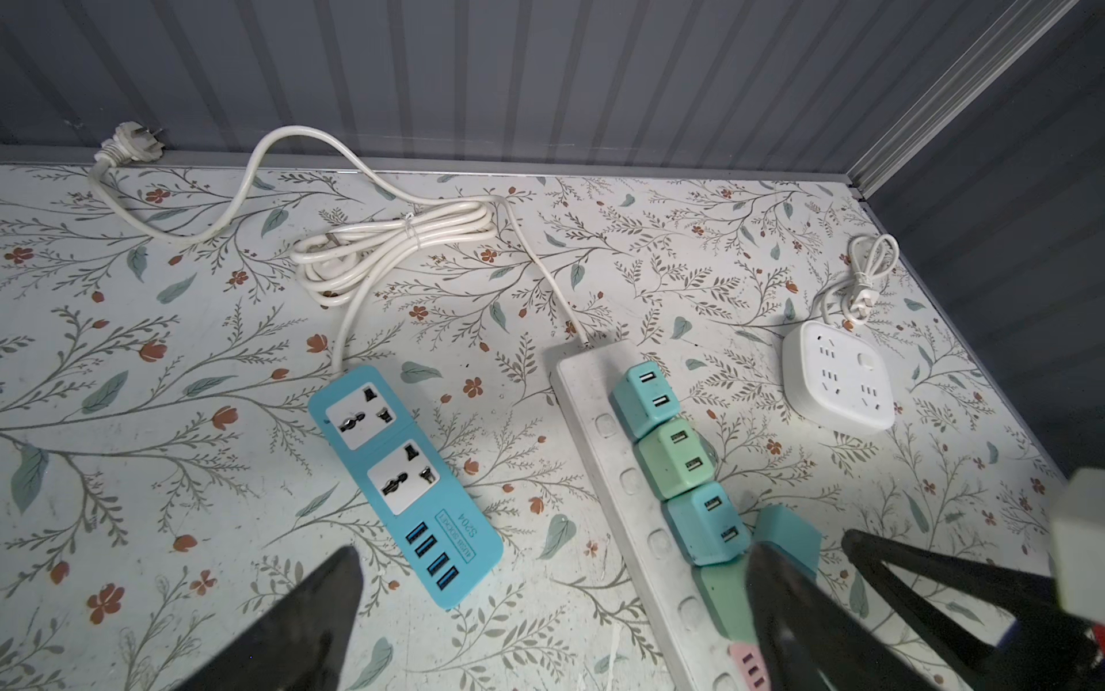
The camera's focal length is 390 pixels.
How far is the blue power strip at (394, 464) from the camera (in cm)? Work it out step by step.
Actual size ≈ 15.7 cm
Endpoints: (336, 380), (477, 583)
Size in pixels = √((477 − 336)² + (583 − 380)²) = 247 px
Distance from the camera = focal length × actual size ÷ size in pixels = 390 × 15.7 ÷ 247 = 24.8 cm
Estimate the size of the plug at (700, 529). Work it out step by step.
Actual size ≈ 4.5 cm
Endpoints: (677, 541), (737, 511)
Size in pixels = √((737 − 677)² + (541 − 511)²) = 67 px
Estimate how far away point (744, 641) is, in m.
0.23
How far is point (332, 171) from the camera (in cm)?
39.2
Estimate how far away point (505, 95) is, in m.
0.42
